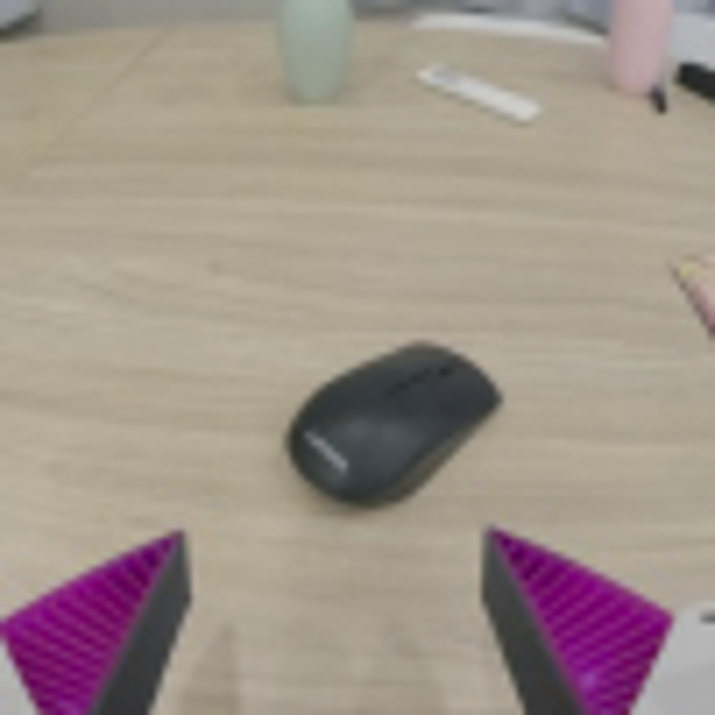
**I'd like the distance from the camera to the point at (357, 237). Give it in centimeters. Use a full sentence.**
From the viewpoint of this photo, the point at (357, 237) is 41.1 cm away.

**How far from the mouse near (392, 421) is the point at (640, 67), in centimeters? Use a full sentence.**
The actual distance between the point at (640, 67) and the mouse near (392, 421) is close to 58.4 cm.

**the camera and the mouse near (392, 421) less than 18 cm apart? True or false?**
false

